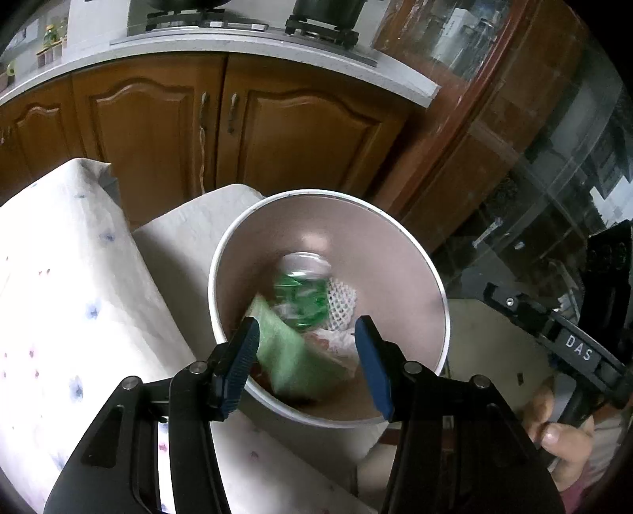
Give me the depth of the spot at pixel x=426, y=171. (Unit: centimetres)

51.4

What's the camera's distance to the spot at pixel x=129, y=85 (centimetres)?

35.2

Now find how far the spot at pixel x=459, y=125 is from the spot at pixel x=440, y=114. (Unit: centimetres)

8.2

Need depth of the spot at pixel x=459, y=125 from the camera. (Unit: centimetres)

39.1

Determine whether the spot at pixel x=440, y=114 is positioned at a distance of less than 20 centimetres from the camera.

No.

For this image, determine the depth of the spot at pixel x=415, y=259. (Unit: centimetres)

22.7

